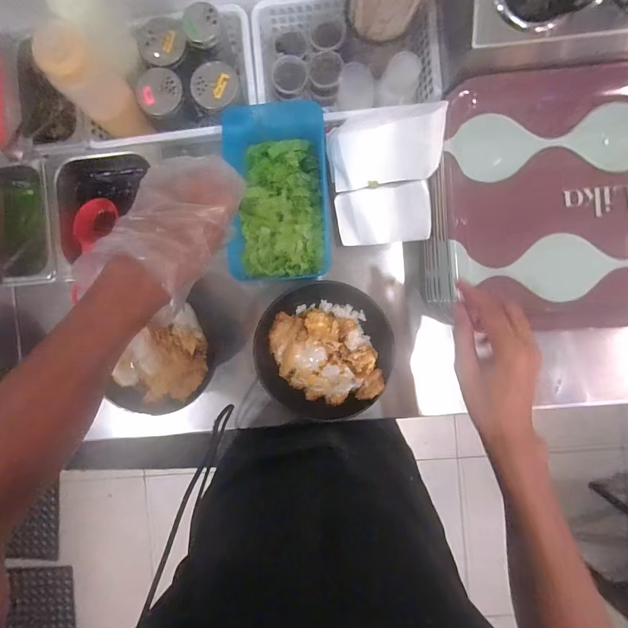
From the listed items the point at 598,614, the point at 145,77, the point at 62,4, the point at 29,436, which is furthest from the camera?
the point at 145,77

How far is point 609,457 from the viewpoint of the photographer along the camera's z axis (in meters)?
1.301

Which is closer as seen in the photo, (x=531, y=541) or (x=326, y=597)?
(x=531, y=541)

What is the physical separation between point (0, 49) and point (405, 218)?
60.8 cm

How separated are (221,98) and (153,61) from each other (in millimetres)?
114

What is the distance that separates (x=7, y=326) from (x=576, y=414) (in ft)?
5.644

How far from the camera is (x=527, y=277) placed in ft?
1.466

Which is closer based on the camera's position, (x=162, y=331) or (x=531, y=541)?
(x=531, y=541)

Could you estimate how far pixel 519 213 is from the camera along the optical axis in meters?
0.465

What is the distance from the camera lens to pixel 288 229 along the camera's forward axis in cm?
46.2

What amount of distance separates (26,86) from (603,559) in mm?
2016

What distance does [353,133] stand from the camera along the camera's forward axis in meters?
0.441

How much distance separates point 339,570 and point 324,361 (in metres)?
0.298

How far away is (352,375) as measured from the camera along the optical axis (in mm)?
454

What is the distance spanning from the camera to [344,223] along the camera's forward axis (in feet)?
1.555

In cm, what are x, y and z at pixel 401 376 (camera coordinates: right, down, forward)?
(13.8, 10.0, 55.5)

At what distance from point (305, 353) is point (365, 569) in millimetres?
329

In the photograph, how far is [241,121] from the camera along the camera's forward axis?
0.444 metres

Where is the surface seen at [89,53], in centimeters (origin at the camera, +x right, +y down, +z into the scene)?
(-25.7, -29.8, 38.3)

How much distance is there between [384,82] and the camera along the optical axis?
0.477 metres

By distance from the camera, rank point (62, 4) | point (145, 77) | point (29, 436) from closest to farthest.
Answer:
point (29, 436) → point (62, 4) → point (145, 77)

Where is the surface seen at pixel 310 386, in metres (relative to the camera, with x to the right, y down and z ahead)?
(-0.005, 0.098, 0.464)

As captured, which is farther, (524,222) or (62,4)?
(524,222)
